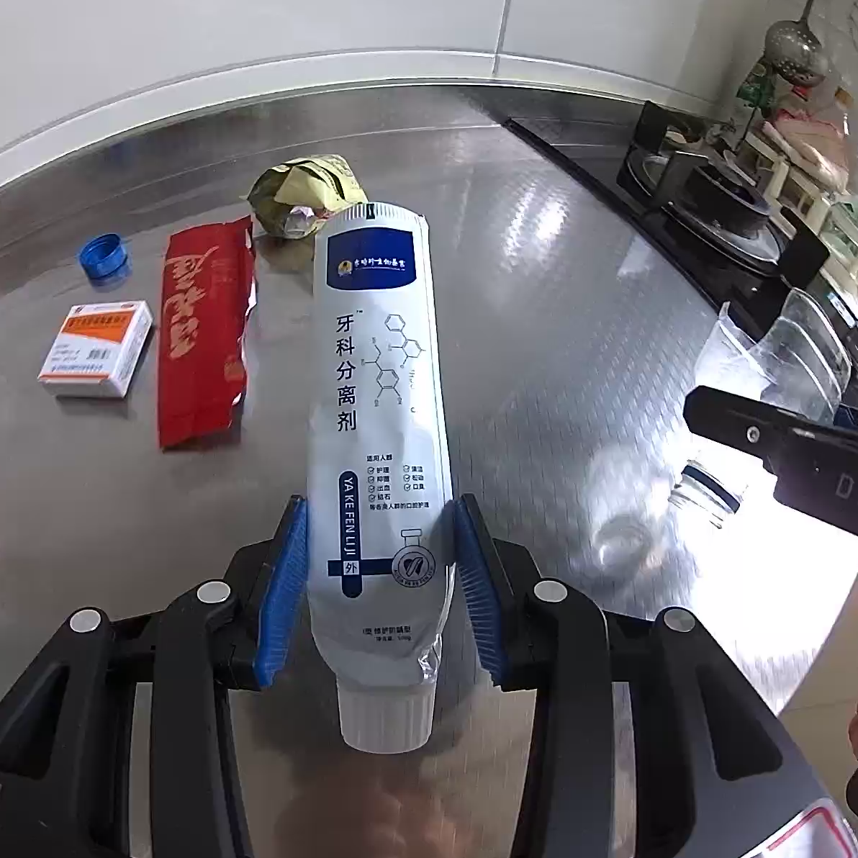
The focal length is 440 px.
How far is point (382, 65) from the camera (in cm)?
29.9
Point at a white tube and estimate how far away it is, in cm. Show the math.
Location: (376, 384)
Edge pixels: (306, 478), (450, 478)
Size in pixels = 450 - 306 = 144 px
True size ~ 3.6 cm
Distance from the camera = focal length * true size / size in pixels = 440 * 3.6 / 144 = 11.0 cm
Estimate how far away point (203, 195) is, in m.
0.276
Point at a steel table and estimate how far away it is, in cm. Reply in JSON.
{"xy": [566, 326], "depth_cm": 22.4}
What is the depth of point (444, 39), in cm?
29.5
